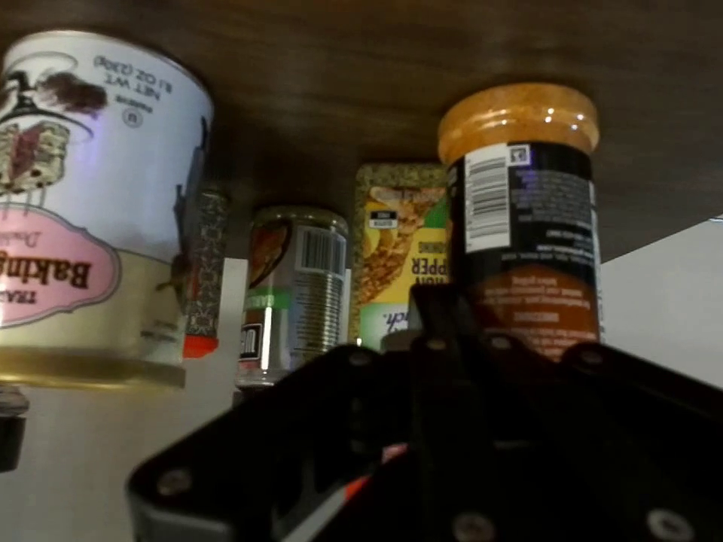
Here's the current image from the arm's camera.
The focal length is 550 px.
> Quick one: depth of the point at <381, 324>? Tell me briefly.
I'd say 21.5 centimetres.
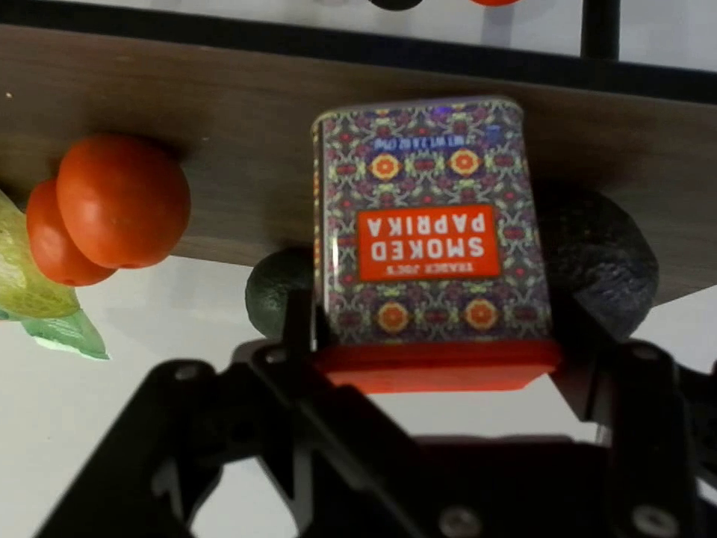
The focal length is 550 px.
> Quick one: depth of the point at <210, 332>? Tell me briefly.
I'd say 55.7 centimetres.
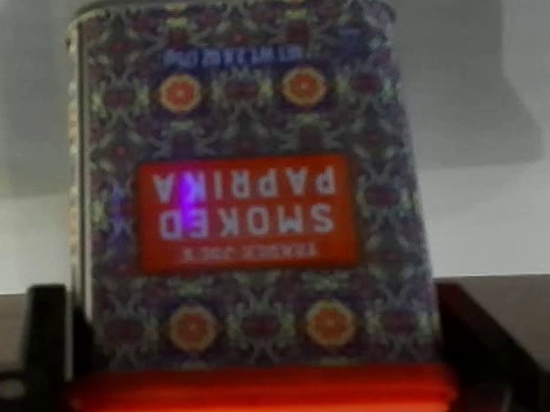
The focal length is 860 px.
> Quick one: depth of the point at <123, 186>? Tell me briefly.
I'd say 14.9 centimetres.
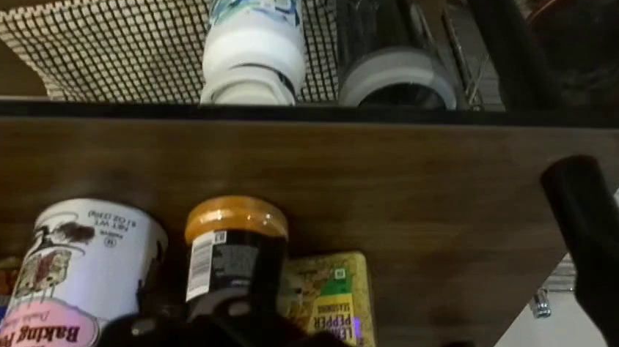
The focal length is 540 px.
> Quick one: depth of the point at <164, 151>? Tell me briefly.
I'd say 25.1 centimetres.
